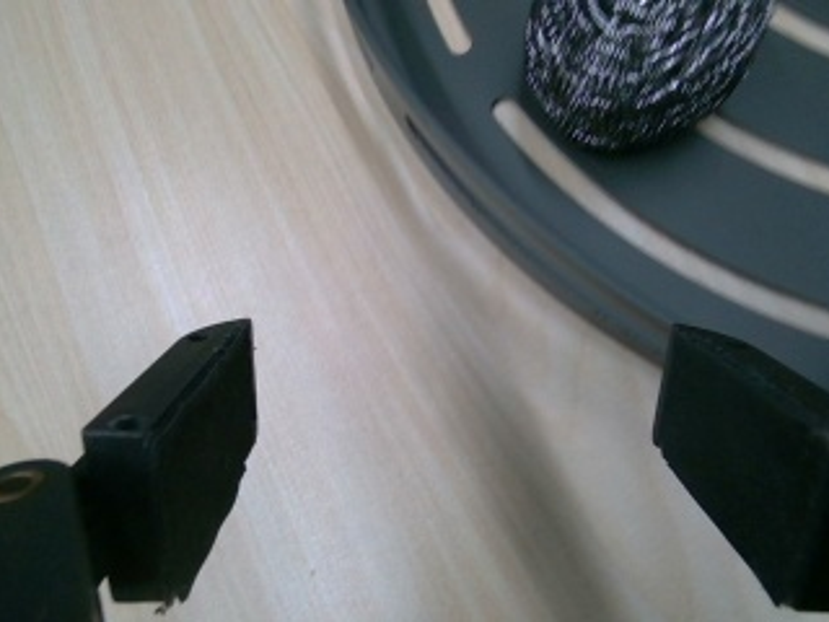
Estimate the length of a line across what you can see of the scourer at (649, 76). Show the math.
Actual size ~ 5.6 cm
Opposite edges: (524, 76), (742, 76)
Size in the image = 742 - 524 = 218 px
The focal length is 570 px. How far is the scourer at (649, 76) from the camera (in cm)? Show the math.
Distance from the camera = focal length * actual size / size in the image = 570 * 5.6 / 218 = 14.6 cm
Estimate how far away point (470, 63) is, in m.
0.183
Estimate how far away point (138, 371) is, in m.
0.183
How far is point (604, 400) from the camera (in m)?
0.160
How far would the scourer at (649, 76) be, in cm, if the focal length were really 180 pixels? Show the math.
Distance from the camera = focal length * actual size / size in the image = 180 * 5.6 / 218 = 4.6 cm
